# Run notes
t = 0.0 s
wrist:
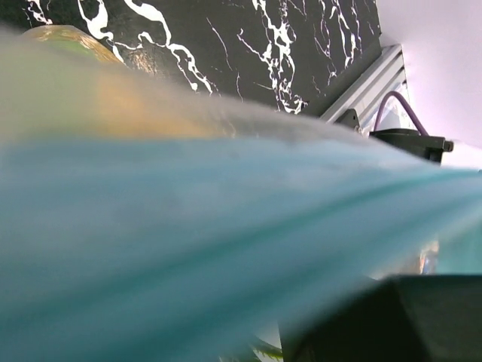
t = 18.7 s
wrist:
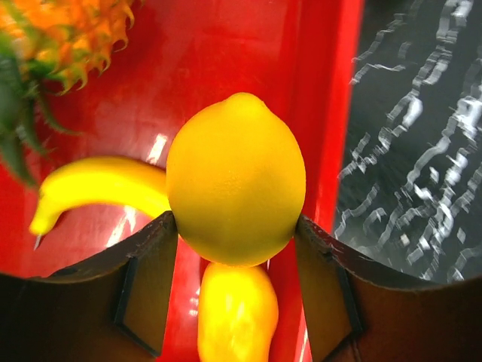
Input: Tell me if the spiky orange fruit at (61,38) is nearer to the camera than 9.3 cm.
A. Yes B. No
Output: B
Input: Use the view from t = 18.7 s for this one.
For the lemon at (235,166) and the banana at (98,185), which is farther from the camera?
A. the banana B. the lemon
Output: A
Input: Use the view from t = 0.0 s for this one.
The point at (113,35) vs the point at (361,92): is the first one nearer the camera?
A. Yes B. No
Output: A
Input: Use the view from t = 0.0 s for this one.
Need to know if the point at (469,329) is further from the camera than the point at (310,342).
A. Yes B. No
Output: B
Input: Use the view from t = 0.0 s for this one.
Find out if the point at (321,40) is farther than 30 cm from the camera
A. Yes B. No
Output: A
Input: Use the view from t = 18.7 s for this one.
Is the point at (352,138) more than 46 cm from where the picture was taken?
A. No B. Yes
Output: A
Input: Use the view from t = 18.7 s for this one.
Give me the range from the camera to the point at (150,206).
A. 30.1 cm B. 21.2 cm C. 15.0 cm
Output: B
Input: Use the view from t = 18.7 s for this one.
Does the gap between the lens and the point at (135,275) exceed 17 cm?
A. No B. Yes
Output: A
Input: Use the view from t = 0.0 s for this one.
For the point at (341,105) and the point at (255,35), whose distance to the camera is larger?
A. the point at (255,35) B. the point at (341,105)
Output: B
